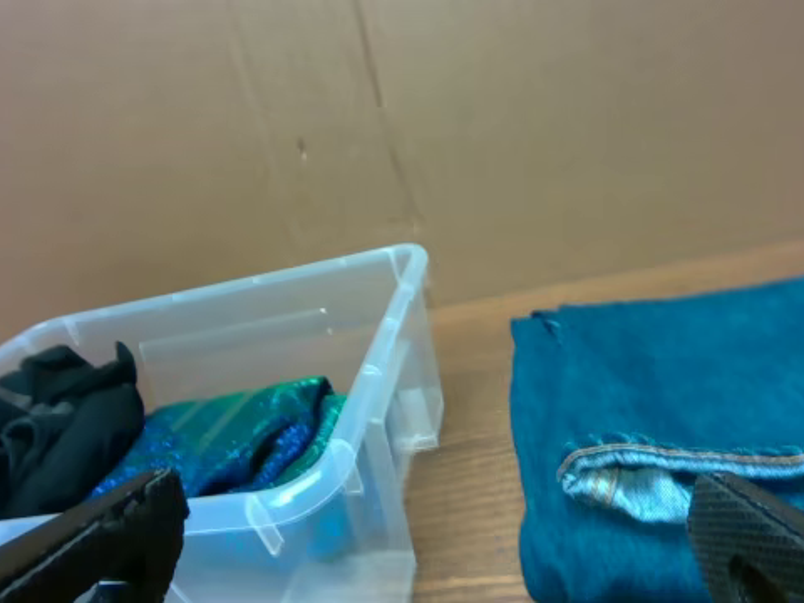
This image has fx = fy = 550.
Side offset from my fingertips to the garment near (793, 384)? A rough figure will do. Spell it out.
Right eight inches
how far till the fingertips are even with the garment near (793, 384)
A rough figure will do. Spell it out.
Seven inches
